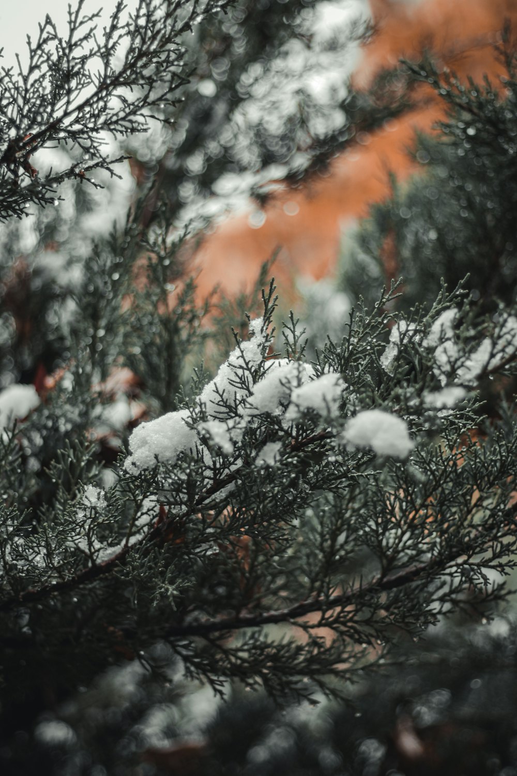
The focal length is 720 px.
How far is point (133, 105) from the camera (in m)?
0.378
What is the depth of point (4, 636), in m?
0.450
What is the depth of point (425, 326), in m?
0.355
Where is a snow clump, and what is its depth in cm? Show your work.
Location: (378, 433)
Opposite edges: (345, 425), (414, 443)
Apparent size = √((414 - 345)² + (443 - 425)²) = 71 px
True size ≈ 3.1 cm
Distance from the camera = focal length × true size / apparent size = 720 × 3.1 / 71 = 31.4 cm
